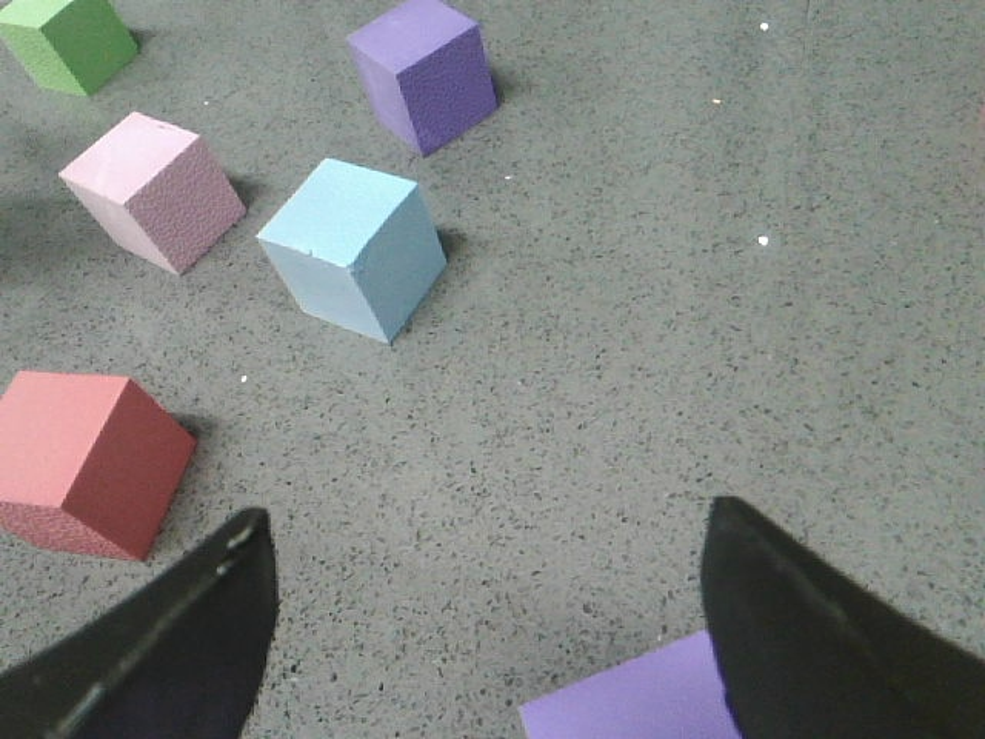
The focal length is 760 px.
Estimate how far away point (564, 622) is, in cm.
29.6
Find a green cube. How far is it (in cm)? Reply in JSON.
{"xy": [70, 45], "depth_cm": 56.7}
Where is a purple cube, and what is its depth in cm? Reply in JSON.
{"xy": [419, 57], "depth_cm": 43.0}
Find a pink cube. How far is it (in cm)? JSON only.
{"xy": [148, 180], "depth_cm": 41.1}
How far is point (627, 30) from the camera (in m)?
0.508
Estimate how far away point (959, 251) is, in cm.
35.9
